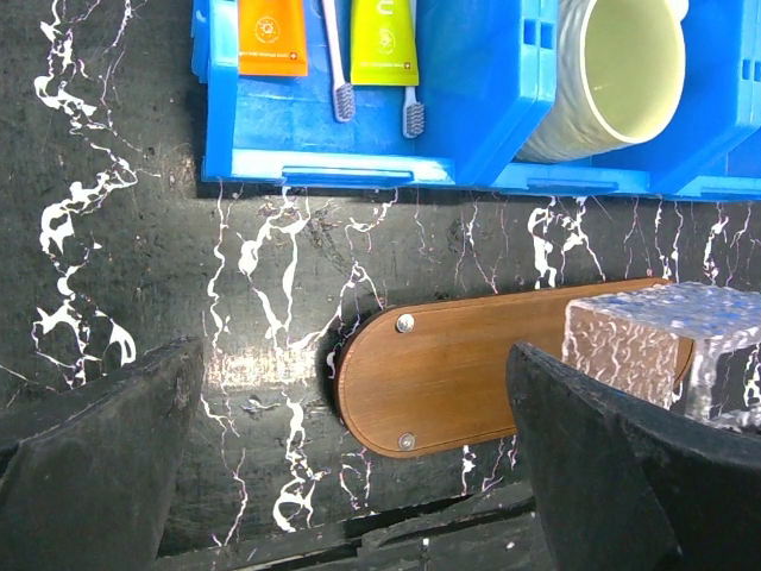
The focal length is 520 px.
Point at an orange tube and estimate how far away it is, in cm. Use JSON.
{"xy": [274, 30], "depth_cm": 29.2}
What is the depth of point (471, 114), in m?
0.282
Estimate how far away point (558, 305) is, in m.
0.368
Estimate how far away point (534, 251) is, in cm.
39.0
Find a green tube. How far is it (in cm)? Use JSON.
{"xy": [385, 62], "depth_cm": 31.8}
